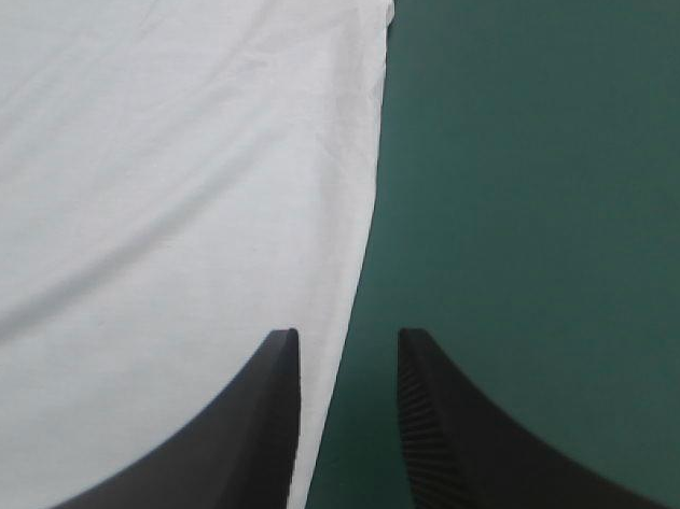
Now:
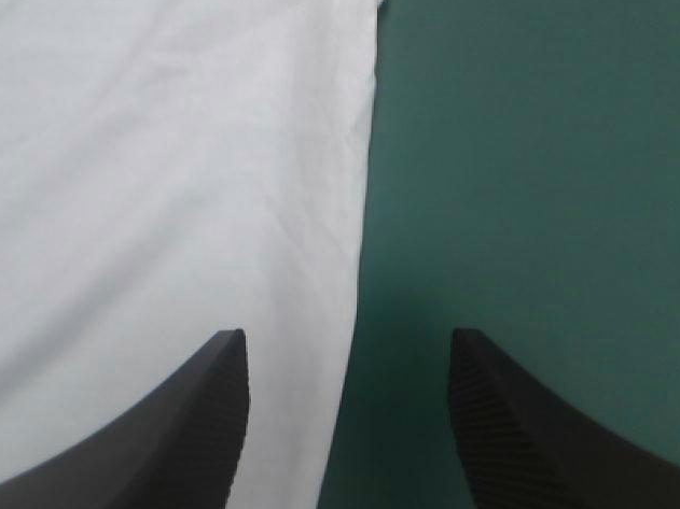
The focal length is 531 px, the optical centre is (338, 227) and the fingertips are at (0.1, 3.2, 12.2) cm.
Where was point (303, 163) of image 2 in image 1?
[340, 112]
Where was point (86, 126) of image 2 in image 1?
[200, 95]
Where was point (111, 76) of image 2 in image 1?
[218, 67]
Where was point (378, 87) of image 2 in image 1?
[388, 70]
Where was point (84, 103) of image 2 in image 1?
[200, 82]
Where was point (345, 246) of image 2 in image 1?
[369, 157]
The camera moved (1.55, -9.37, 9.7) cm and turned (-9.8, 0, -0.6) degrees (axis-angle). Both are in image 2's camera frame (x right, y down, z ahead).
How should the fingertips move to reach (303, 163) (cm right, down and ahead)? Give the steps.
In image 1: (340, 112)
Lens distortion: small
With the camera's turn undone = (340, 112) rotated by (9.8, 0, 0.6) degrees = (342, 12)
Disparity in y = 12 - 163 = -151 px
Pixels from centre = 12 - 227 = -215 px
Depth = (focal length * move down - pixels from centre * move ahead) / disparity = (531 * (-9.37) - (-215) * 9.7) / (-151) = (-4975.47 - (-2085.5)) / (-151) = -2889.97 / (-151) = 19.1 cm
Right of the camera = (x - centre x) * depth / focal length = (303 - 338) * 19.1 / 531 = -1.3 cm
Down from the camera = (y - centre y) * depth / focal length = (163 - 227) * 19.1 / 531 = -2.3 cm
From the fingertips = (right, down, depth) - fingertips = (-1.3, -2.3, 19.1) - (0.1, 3.2, 12.2) = (-1.4, -5.5, 6.9) cm
Between the fingers? no
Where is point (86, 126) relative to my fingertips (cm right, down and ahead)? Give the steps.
In image 1: (200, 95)
Lens distortion: small
With the camera's turn undone = (200, 95) rotated by (9.8, 0, 0.6) degrees = (194, -8)
Disparity in y = -8 - 126 = -134 px
Pixels from centre = -8 - 227 = -235 px
Depth = (focal length * move down - pixels from centre * move ahead) / disparity = (531 * (-9.37) - (-235) * 9.7) / (-134) = (-4975.47 - (-2279.5)) / (-134) = -2695.97 / (-134) = 20.1 cm
Right of the camera = (x - centre x) * depth / focal length = (86 - 338) * 20.1 / 531 = -9.5 cm
Down from the camera = (y - centre y) * depth / focal length = (126 - 227) * 20.1 / 531 = -3.8 cm
From the fingertips = (right, down, depth) - fingertips = (-9.5, -3.8, 20.1) - (0.1, 3.2, 12.2) = (-9.6, -7.0, 7.9) cm
Between the fingers? no
